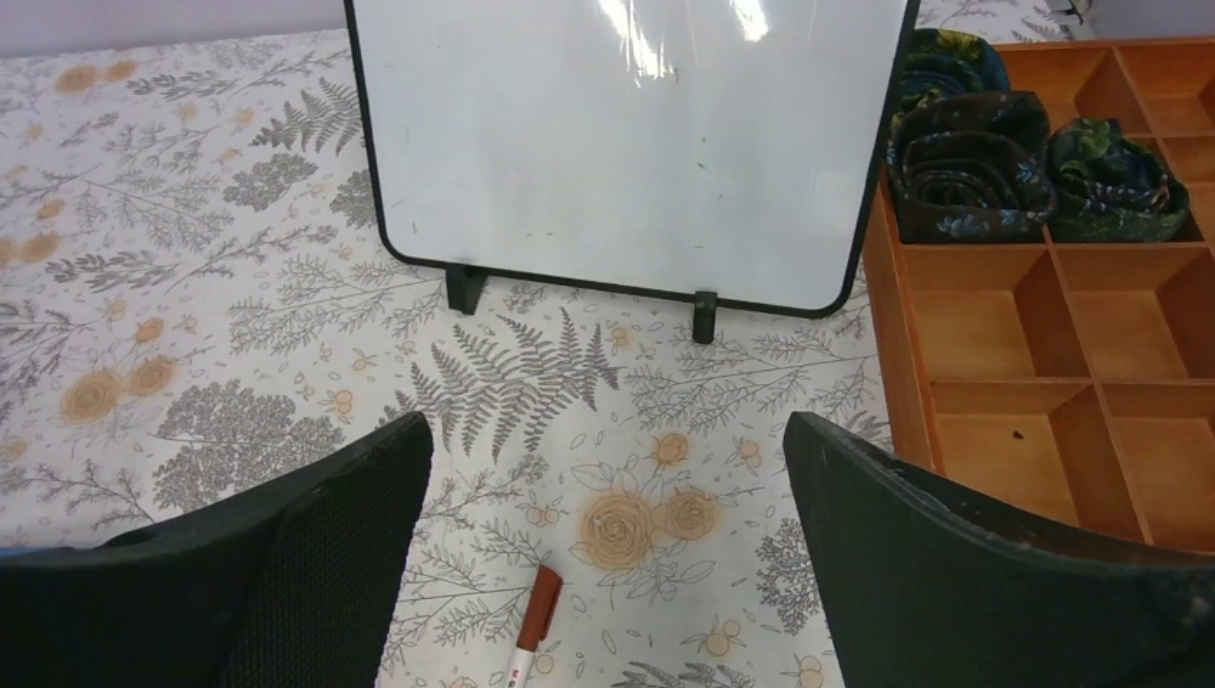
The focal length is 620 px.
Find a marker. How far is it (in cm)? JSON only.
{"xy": [542, 605], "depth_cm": 32.3}
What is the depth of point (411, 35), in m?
0.34
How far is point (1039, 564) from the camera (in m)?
0.06
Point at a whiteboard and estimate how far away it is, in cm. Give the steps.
Pixel: (622, 142)
Edge pixels: (373, 156), (879, 156)
Size in pixels = 879 − 373 = 506 px
True size ≈ 29.3 cm
Depth = focal length × true size ÷ size in pixels = 620 × 29.3 ÷ 506 = 35.9 cm
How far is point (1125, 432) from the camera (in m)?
0.34
